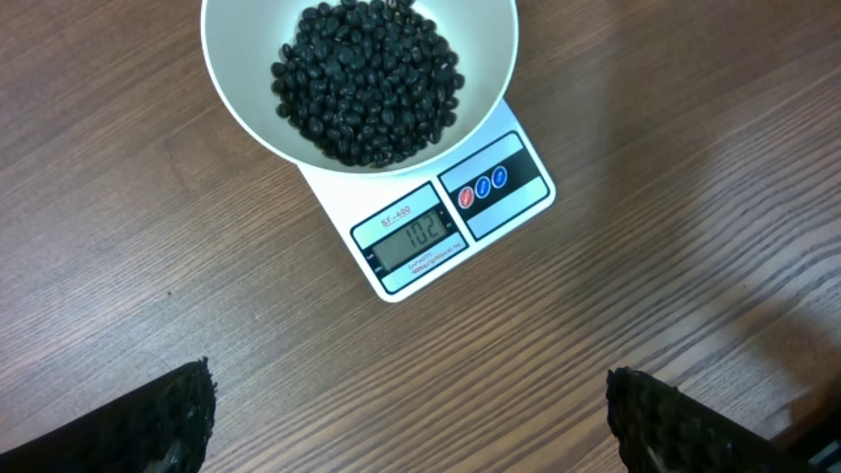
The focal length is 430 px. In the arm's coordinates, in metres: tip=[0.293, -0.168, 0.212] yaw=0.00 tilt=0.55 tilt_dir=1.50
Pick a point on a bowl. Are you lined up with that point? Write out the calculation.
Bowl: pixel (243, 66)
Spot straight below the gripper: (406, 310)
Gap right in the picture ≈ -0.099 m
Gap up in the picture ≈ 0.147 m
Picture right, in the arm's axes = (cos(yaw), sin(yaw)) = (cos(0.00), sin(0.00)) = (1.000, 0.000)
Picture up, in the arm's axes = (-sin(yaw), cos(yaw)) = (0.000, 1.000)
Move = gap right · picture right + gap up · picture up = -0.099 · (1.000, 0.000) + 0.147 · (0.000, 1.000) = (-0.099, 0.147) m
New position = tip + move = (0.293, -0.168) + (-0.099, 0.147) = (0.194, -0.021) m
Distance to move = √((-0.099)² + 0.147²) = 0.177 m
Lined up (within 0.02 m)? 0.177 ≥ 0.02, so no
